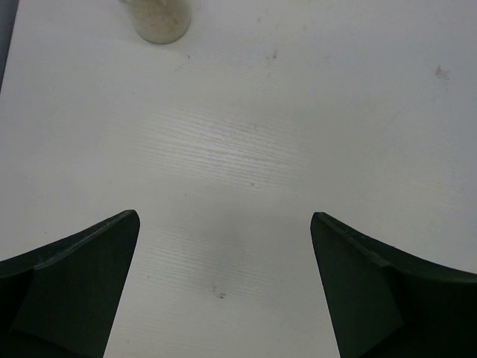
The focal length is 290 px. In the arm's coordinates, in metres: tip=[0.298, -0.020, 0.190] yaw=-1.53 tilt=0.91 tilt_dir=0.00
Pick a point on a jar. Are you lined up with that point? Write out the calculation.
Jar: pixel (161, 22)
Going straight down, the gripper lands at: (221, 203)
Gap right in the image ≈ -0.061 m
Gap up in the image ≈ 0.177 m
Image right, in the arm's axes = (cos(yaw), sin(yaw)) = (cos(-1.53), sin(-1.53)) = (0.041, -0.999)
Image up, in the arm's axes = (-sin(yaw), cos(yaw)) = (0.999, 0.041)
Move = gap right · image right + gap up · image up = -0.061 · (0.041, -0.999) + 0.177 · (0.999, 0.041) = (0.174, 0.068) m
Target = tip + move = (0.298, -0.020) + (0.174, 0.068) = (0.472, 0.048) m
Distance to move = √(0.174² + 0.068²) = 0.187 m
Lined up (within 0.02 m)? 0.187 ≥ 0.02, so no
